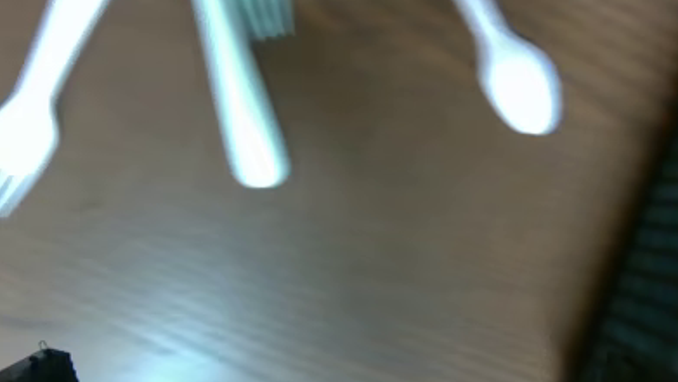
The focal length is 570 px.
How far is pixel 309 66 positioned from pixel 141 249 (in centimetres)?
12.2

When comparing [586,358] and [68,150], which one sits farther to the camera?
[586,358]

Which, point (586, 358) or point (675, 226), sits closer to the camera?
point (675, 226)

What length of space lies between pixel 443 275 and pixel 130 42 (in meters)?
0.195

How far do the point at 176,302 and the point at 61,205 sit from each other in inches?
2.85

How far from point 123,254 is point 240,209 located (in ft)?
0.198

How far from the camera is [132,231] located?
0.900 ft

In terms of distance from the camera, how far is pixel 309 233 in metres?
0.285

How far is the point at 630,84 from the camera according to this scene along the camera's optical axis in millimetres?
301

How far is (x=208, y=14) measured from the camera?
272mm

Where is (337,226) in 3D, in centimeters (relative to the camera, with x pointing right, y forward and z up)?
(-0.1, 28.6, -1.8)

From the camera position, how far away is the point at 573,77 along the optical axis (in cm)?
29.7

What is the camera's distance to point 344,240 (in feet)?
0.941

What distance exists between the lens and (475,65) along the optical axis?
0.291 metres

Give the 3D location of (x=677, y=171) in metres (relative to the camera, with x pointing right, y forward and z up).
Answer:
(0.168, 0.280, 0.010)

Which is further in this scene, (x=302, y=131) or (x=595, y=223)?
(x=595, y=223)

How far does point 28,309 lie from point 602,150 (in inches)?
11.94

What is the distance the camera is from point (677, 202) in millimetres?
270

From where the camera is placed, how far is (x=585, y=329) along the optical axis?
0.304m

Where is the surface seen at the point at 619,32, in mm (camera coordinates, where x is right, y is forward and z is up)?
(150, 299, 85)

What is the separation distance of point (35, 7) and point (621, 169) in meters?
0.309
